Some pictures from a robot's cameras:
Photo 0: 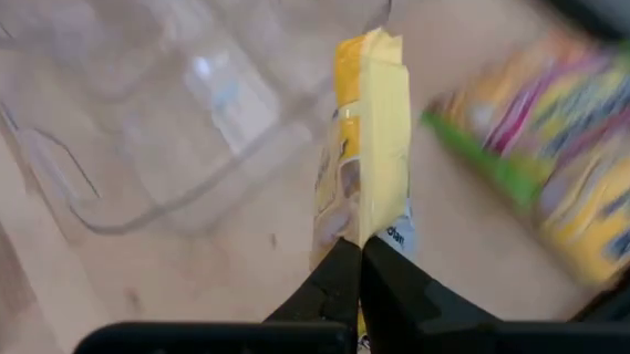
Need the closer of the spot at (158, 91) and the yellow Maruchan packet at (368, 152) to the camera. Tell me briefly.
I'd say the yellow Maruchan packet at (368, 152).
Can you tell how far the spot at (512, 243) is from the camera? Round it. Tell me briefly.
Maybe 0.29 m.
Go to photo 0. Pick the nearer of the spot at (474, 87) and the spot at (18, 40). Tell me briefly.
The spot at (474, 87) is nearer the lens.
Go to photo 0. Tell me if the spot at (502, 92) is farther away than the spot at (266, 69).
No.
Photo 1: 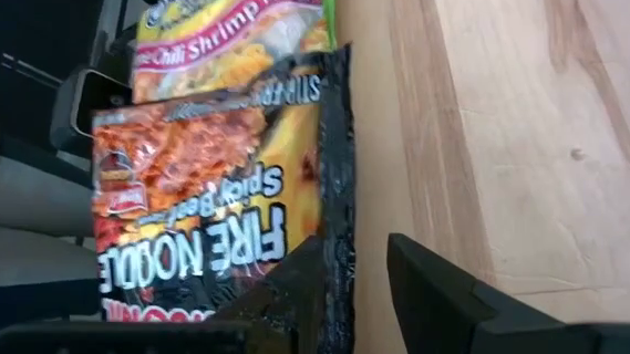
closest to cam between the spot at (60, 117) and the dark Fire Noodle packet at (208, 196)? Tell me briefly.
The dark Fire Noodle packet at (208, 196) is closer to the camera.
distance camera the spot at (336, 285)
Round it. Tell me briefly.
The spot at (336, 285) sits about 0.12 m away.
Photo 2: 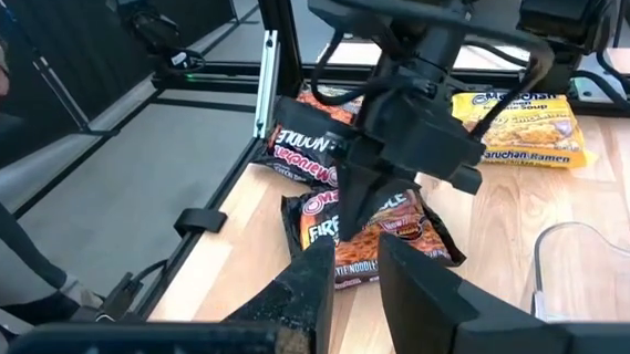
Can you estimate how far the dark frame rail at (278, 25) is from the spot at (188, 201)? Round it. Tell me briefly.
About 1.26 m.
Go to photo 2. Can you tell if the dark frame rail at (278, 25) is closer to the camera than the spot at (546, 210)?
No.
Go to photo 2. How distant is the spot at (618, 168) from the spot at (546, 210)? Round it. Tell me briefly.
About 0.11 m.
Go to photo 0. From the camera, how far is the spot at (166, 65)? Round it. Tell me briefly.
About 0.37 m.
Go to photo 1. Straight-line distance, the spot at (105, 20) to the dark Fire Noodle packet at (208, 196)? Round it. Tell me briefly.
It comes to 2.58 m.
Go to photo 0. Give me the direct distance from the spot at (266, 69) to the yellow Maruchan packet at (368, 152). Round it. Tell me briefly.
Around 0.28 m.
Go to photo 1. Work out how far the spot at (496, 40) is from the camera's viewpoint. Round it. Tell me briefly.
The spot at (496, 40) sits about 0.14 m away.
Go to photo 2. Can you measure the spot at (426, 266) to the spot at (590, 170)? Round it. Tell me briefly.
About 0.41 m.
